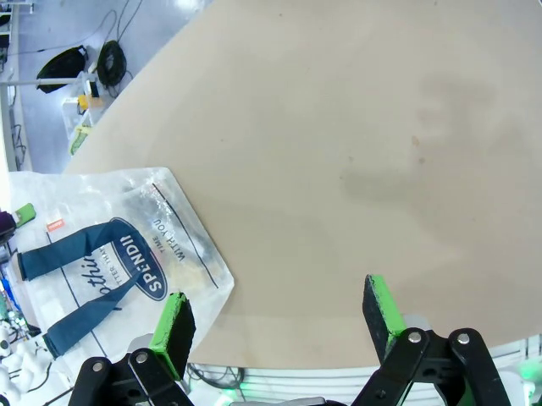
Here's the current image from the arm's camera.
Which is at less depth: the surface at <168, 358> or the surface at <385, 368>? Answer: The surface at <385, 368>
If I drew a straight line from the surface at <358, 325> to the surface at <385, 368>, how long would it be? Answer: 11.2 in
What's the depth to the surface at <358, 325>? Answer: 13.1 in
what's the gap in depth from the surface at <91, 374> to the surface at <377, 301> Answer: 1.1 in
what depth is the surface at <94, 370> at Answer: 3.2 in
